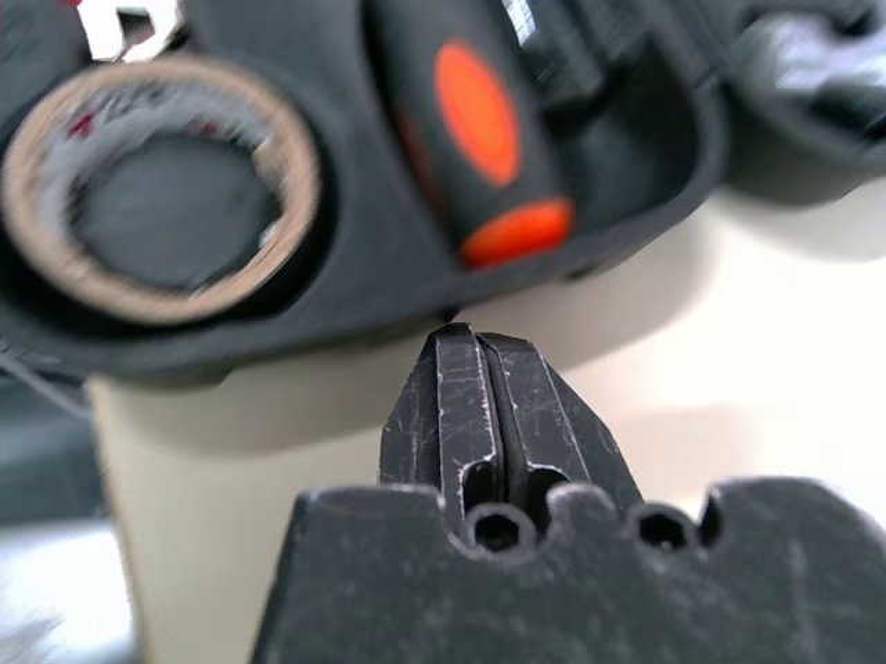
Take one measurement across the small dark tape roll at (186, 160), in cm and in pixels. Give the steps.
Physical span ≈ 5.0 cm
Edge pixels: (58, 288), (264, 83)
Apparent span = √((264 - 58)² + (288 - 83)²) = 291 px
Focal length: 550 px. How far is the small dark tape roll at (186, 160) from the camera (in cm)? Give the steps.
Depth = focal length × physical span / apparent span = 550 × 5.0 / 291 = 9.5 cm
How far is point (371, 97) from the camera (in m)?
0.112
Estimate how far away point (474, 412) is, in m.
0.071
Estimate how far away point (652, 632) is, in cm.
4.1
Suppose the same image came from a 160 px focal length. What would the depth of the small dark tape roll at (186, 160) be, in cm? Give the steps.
Depth = focal length × physical span / apparent span = 160 × 5.0 / 291 = 2.7 cm
